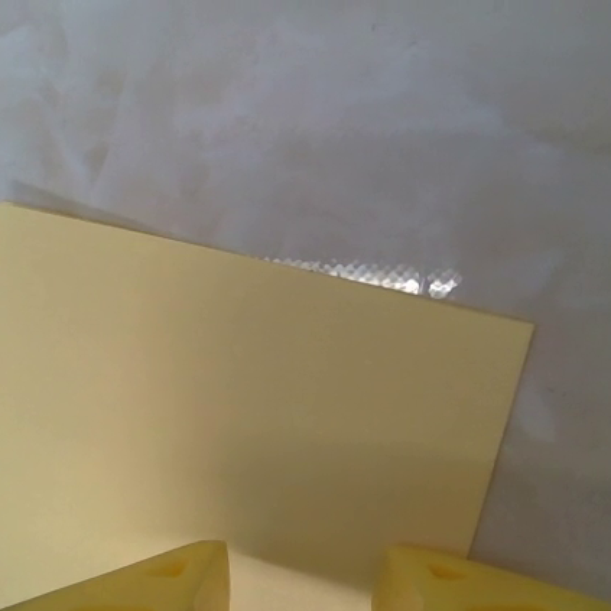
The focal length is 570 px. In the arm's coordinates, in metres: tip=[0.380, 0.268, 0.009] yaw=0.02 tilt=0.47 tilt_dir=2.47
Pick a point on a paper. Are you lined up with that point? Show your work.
Paper: at (178, 393)
Spot straight below the gripper: (314, 564)
Error right in the image: about -0.024 m
Error up in the image: about 0.027 m
Image right, in the arm's axes = (cos(yaw), sin(yaw)) = (cos(0.02), sin(0.02)) = (1.000, 0.020)
Image up, in the arm's axes = (-sin(yaw), cos(yaw)) = (-0.020, 1.000)
Move = error right * image right + error up * image up = -0.024 * (1.000, 0.020) + 0.027 * (-0.020, 1.000) = (-0.025, 0.027) m
New position = tip + move = (0.380, 0.268) + (-0.025, 0.027) = (0.355, 0.295) m
Distance to move = sqrt((-0.025)^2 + 0.027^2) = 0.037 m
Lined up (within 0.02 m)? 0.037 >= 0.02, so no
